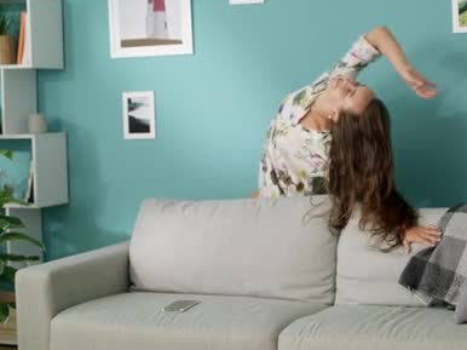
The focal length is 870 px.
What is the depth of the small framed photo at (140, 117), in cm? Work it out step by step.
Endpoints: (138, 91), (138, 139)
True size ≈ 24.6 cm
Apparent size = 139 − 91 = 48 px
Depth = focal length × true size ÷ apparent size = 870 × 24.6 ÷ 48 = 445.9 cm
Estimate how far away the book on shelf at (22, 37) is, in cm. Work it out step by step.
Endpoints: (24, 11), (19, 64)
True size ≈ 27.3 cm
Apparent size = √((24 − 19)² + (64 − 11)²) = 53 px
Depth = focal length × true size ÷ apparent size = 870 × 27.3 ÷ 53 = 448.1 cm
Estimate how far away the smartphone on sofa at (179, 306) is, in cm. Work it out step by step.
Endpoints: (163, 309), (199, 302)
True size ≈ 14.1 cm
Apparent size = √((199 − 163)² + (309 − 302)²) = 37 px
Depth = focal length × true size ÷ apparent size = 870 × 14.1 ÷ 37 = 331.5 cm
